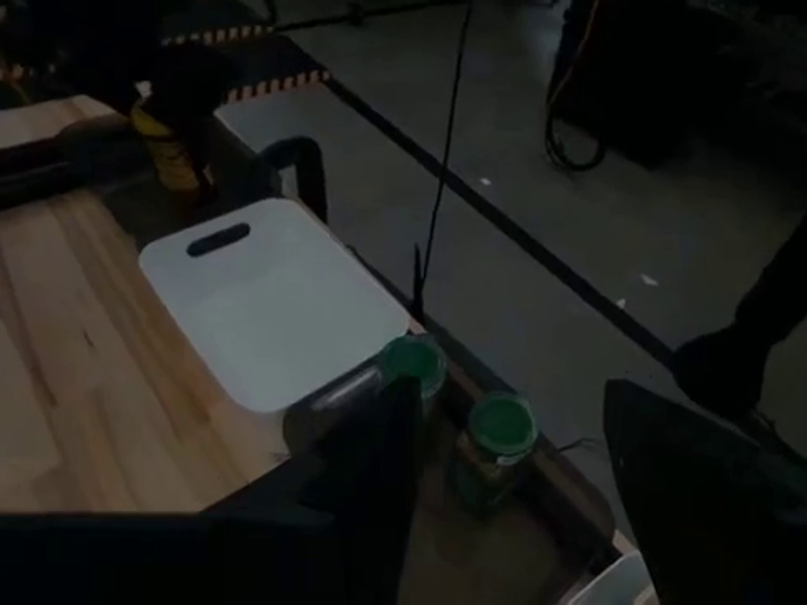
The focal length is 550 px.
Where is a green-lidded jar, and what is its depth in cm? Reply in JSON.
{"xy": [495, 444], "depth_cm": 33.2}
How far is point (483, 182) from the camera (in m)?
2.222
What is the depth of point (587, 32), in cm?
221.1
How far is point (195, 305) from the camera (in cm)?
47.5
